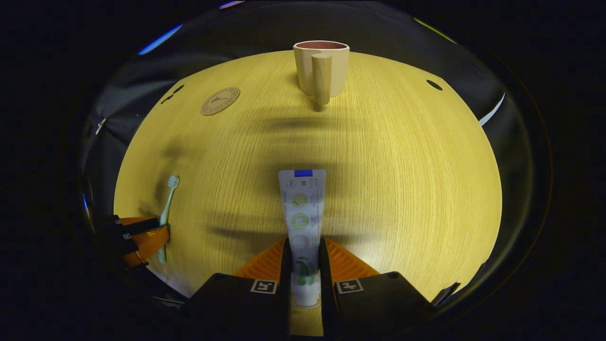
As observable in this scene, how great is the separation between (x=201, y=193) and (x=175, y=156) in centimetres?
11.9

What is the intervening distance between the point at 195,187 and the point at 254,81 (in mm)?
267

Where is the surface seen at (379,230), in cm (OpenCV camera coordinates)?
(8.3, 7.0, 14.0)

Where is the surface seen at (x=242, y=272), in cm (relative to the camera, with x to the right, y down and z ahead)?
(-4.3, 7.7, 7.7)

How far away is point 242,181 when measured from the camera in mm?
174

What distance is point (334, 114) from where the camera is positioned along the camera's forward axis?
0.655ft

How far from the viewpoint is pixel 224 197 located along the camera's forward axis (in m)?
0.17

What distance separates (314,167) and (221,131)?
0.16 meters

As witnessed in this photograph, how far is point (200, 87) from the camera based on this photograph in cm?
28.6

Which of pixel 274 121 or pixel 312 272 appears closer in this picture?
pixel 312 272

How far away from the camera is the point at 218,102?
0.782 feet

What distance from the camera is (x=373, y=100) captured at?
0.681 ft

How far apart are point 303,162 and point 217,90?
30.3cm

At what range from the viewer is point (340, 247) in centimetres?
11.8

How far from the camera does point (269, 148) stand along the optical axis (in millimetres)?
187

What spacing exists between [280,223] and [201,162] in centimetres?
15.6

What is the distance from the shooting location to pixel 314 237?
11.5 centimetres

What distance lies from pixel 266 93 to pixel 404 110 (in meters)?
0.25

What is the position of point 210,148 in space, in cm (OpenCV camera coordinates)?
(-14.2, -4.6, 19.7)

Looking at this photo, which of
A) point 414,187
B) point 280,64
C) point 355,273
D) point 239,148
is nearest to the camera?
point 355,273

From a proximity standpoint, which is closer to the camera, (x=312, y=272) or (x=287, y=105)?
(x=312, y=272)

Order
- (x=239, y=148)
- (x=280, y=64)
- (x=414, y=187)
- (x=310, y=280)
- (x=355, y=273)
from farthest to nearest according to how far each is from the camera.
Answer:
(x=280, y=64) > (x=239, y=148) > (x=414, y=187) > (x=310, y=280) > (x=355, y=273)

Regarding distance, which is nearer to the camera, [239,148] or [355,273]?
[355,273]
